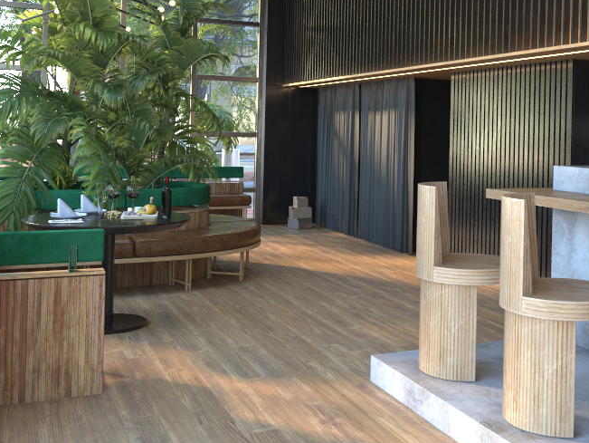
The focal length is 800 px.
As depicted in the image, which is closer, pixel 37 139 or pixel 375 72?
pixel 37 139

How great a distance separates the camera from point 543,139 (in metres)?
6.71

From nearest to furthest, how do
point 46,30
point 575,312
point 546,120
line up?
point 575,312, point 546,120, point 46,30

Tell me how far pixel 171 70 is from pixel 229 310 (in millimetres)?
2502

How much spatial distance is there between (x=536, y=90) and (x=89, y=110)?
4126 millimetres

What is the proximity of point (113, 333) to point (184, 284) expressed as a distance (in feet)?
5.66

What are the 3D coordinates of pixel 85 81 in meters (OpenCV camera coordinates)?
(-1.84, -1.25, 7.39)

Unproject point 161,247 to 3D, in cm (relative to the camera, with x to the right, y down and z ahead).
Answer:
(-107, 20, 692)

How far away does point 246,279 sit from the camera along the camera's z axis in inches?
302

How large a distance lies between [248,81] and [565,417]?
9281 millimetres

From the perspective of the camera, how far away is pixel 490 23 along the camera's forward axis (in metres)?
6.51

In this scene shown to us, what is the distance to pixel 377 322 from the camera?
594 centimetres

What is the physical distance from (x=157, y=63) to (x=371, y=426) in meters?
5.18

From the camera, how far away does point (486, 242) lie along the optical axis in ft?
25.2

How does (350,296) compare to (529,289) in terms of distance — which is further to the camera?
(350,296)

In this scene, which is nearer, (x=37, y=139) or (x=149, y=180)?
(x=37, y=139)

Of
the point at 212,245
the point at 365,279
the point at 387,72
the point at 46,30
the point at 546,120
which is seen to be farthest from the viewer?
the point at 46,30

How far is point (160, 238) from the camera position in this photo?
6.93 m

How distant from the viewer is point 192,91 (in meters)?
11.6

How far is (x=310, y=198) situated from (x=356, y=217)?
1.77 meters

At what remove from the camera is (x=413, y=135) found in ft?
29.3

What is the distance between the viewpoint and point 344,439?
12.3 ft

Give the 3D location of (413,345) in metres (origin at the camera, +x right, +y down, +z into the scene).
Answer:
(0.78, 0.81, 5.31)
